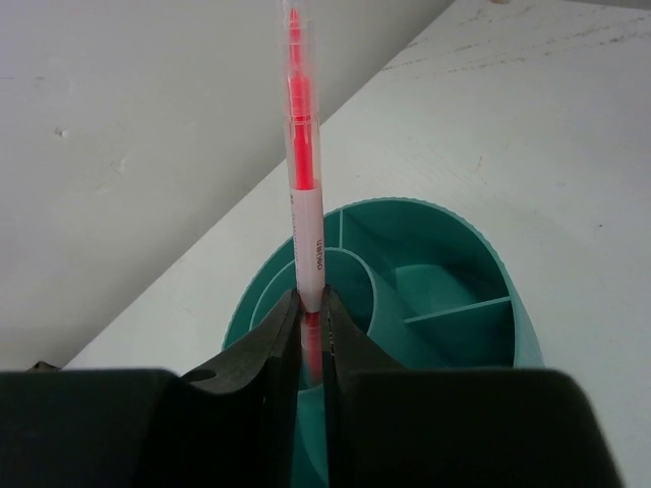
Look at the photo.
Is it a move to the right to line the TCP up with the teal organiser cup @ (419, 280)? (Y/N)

Y

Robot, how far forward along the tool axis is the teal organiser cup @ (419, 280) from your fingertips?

about 0.059 meters

